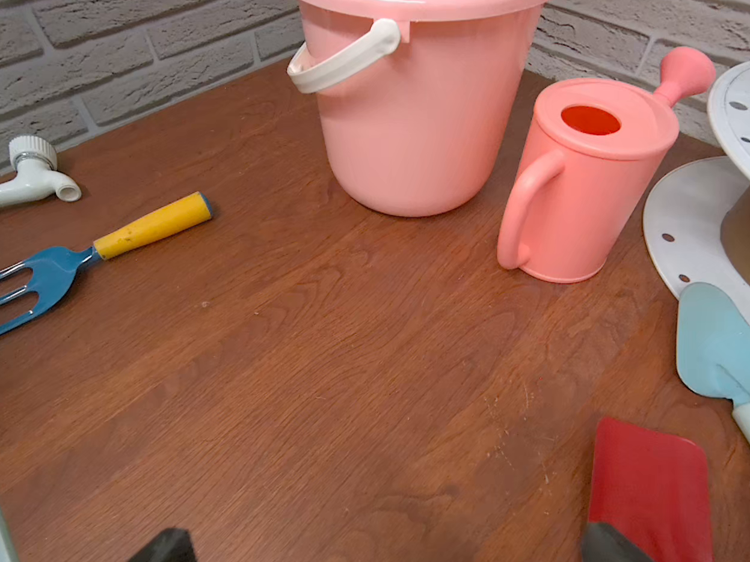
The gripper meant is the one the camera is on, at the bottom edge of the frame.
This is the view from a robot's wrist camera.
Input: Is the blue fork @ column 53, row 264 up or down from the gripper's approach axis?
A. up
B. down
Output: B.
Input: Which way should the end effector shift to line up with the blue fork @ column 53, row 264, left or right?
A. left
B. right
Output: A.
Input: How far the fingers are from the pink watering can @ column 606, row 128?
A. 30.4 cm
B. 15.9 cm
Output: A.
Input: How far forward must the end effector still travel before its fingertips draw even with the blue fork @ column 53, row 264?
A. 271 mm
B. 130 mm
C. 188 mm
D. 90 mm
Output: A.
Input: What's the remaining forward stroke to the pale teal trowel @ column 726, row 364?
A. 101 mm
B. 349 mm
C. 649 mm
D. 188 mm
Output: D.
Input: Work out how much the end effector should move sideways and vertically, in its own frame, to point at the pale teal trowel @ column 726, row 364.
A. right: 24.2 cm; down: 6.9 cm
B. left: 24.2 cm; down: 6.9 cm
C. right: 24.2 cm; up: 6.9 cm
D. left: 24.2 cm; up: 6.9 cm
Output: A.
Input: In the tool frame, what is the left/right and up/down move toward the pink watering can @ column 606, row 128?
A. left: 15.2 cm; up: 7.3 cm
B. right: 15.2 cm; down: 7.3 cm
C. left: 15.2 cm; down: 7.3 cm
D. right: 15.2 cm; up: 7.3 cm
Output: D.
